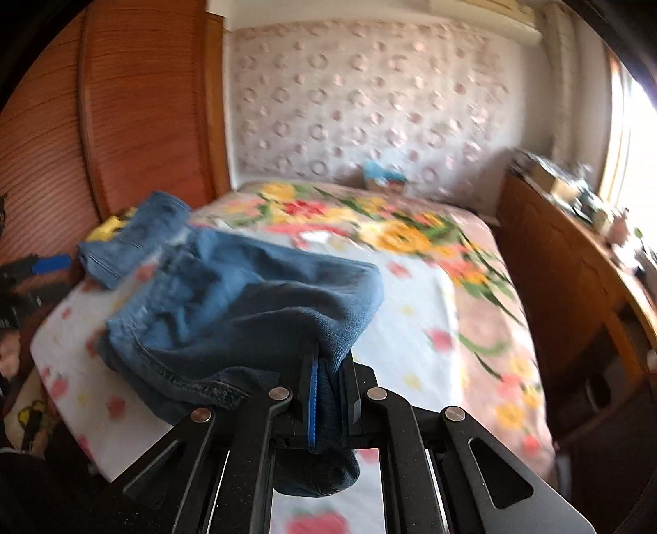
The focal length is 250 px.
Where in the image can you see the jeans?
[247, 312]

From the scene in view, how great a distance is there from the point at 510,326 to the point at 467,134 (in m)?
1.485

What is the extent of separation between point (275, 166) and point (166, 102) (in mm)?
1273

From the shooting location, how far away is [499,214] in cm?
158.9

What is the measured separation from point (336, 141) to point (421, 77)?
839 mm

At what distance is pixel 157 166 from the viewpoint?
34.84 inches

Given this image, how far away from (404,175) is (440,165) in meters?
0.295

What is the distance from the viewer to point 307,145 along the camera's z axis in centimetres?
183.0

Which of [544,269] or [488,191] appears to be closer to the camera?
[544,269]

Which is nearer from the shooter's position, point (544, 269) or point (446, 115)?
point (544, 269)

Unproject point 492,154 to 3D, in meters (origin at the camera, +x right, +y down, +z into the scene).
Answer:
(1.231, -0.941, 1.418)

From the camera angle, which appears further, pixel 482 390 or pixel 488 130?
pixel 488 130

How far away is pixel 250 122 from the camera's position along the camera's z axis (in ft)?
5.894

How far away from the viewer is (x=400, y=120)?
1.527 meters

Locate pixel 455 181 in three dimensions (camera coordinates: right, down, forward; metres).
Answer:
(0.982, -0.759, 1.649)

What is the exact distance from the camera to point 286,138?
183.0 cm

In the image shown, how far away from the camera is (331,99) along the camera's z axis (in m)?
1.552

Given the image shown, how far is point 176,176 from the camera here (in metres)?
1.015
